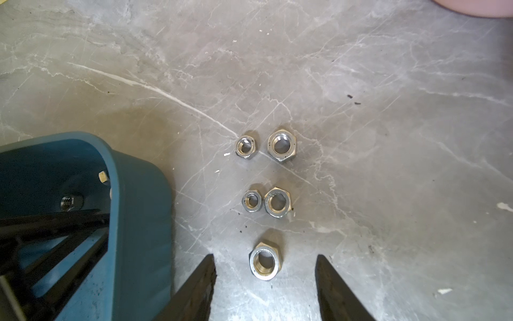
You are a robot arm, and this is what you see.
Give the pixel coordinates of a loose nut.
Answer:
(264, 262)
